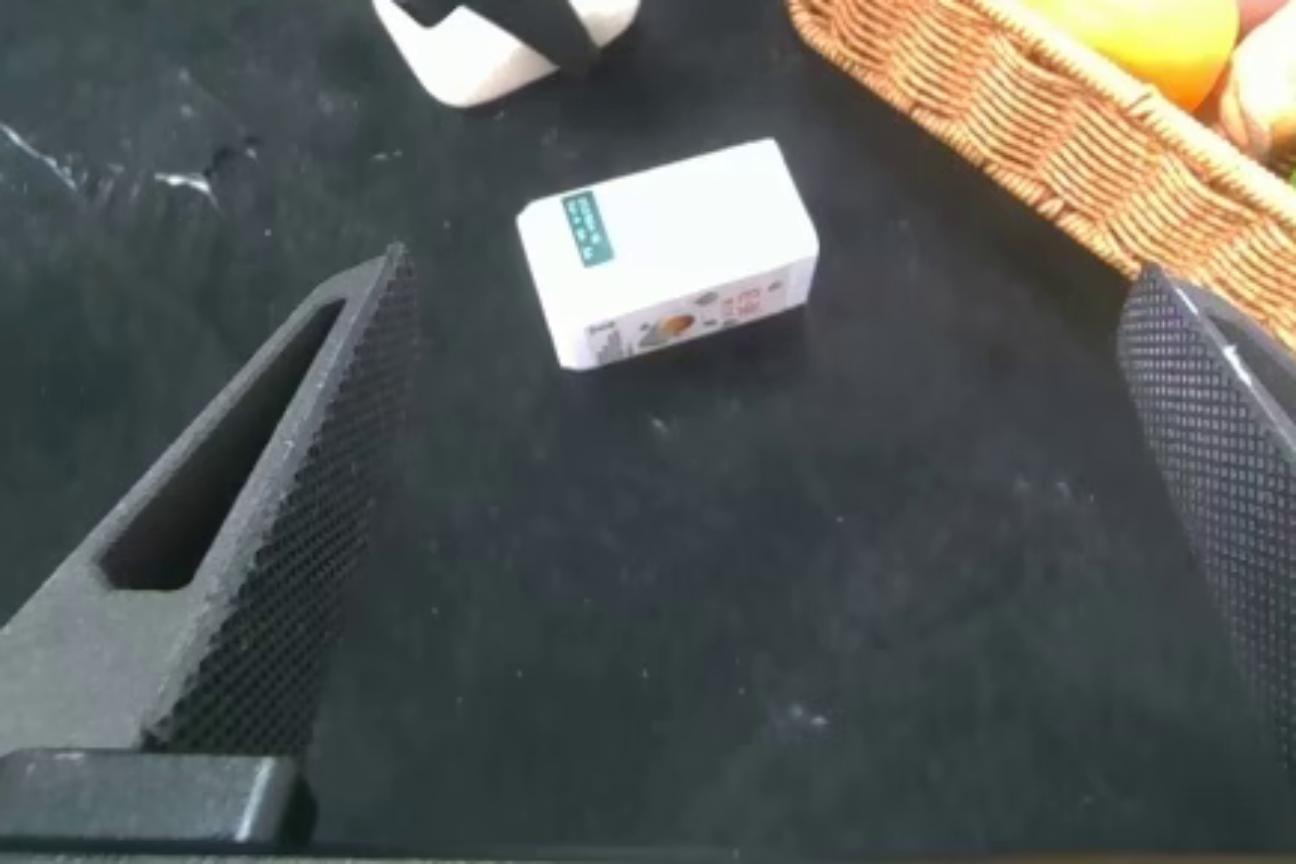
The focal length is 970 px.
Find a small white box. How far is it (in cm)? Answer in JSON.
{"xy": [674, 248], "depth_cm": 27.8}
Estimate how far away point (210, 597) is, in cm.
7.7
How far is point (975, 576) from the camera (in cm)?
28.2
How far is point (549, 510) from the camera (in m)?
0.28
